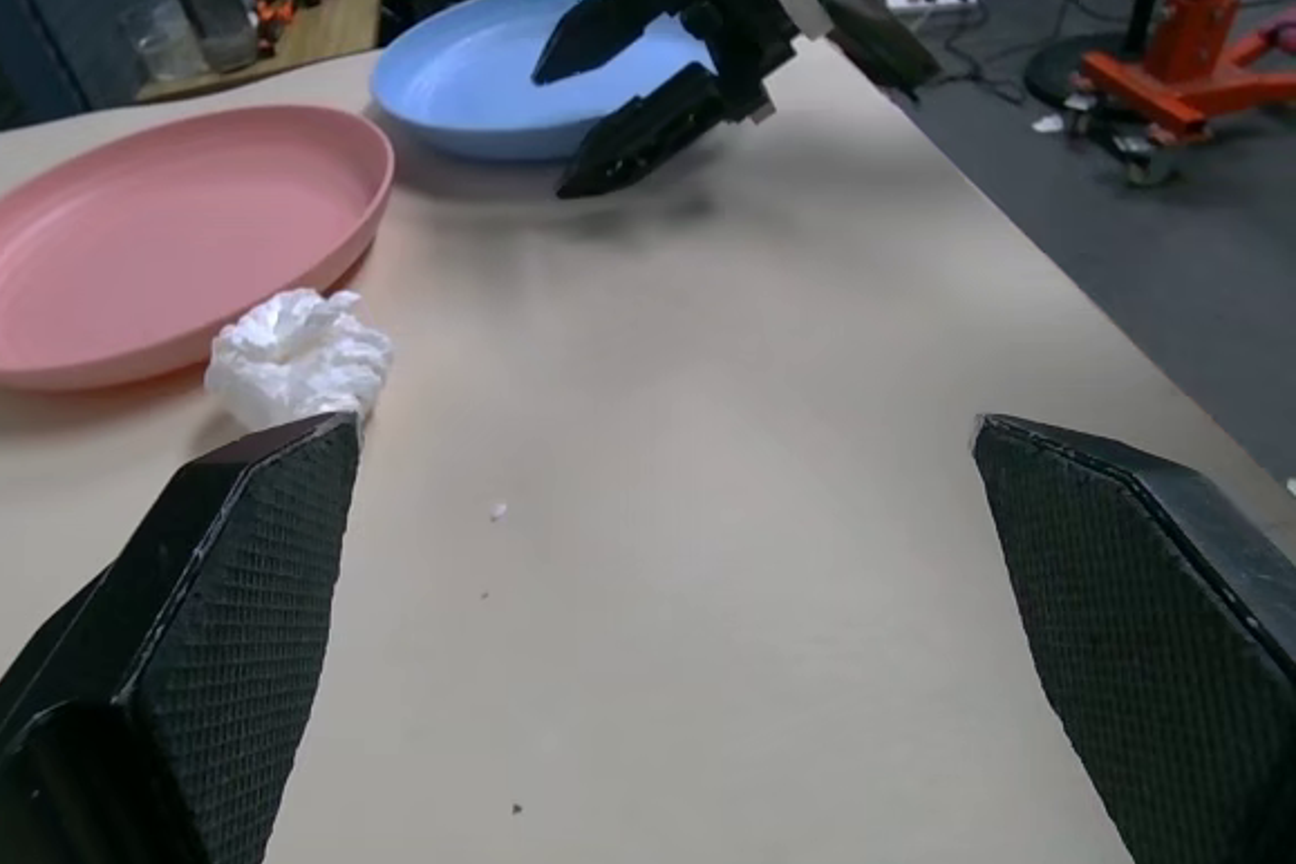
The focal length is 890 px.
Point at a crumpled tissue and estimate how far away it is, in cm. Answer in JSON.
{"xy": [301, 357], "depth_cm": 26.8}
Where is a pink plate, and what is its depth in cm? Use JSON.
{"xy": [144, 251], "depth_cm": 37.6}
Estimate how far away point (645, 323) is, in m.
0.298
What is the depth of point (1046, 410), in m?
0.242
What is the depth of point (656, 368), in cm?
27.9
